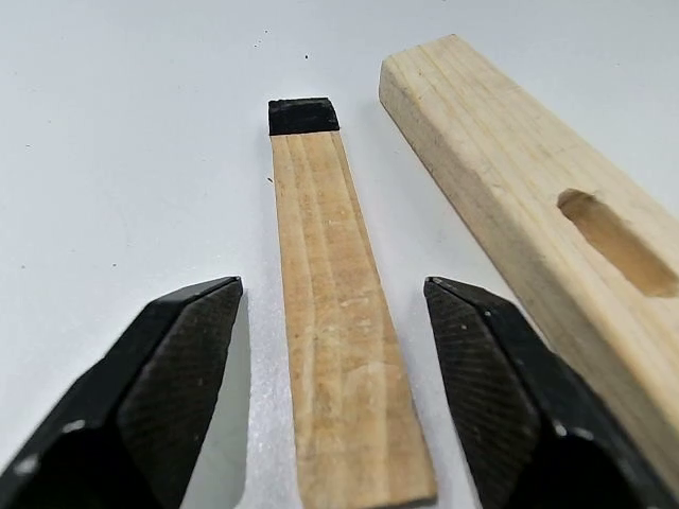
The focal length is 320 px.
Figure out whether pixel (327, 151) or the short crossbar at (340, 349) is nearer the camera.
The short crossbar at (340, 349)

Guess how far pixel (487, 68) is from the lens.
About 13.2 centimeters

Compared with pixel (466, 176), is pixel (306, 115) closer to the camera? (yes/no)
No

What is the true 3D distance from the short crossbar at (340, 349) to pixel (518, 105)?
About 11.0 centimeters

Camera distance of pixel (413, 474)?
About 6.8 centimeters

